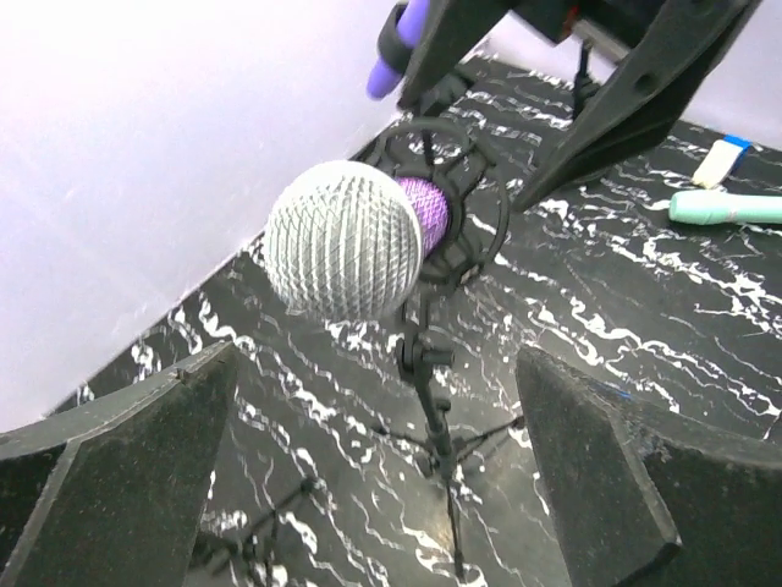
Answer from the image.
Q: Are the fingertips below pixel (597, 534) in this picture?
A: no
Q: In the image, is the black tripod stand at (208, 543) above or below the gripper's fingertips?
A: below
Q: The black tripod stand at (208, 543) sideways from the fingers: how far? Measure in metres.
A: 0.14 m to the left
